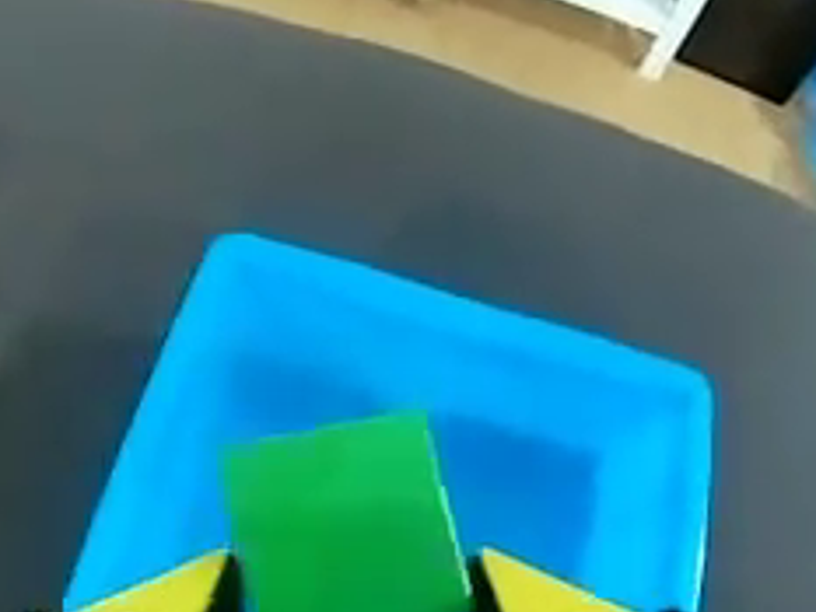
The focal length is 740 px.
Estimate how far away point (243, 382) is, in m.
0.268
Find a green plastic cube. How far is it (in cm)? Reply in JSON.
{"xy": [348, 533], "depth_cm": 11.3}
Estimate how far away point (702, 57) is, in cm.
151.1
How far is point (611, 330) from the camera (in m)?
0.317
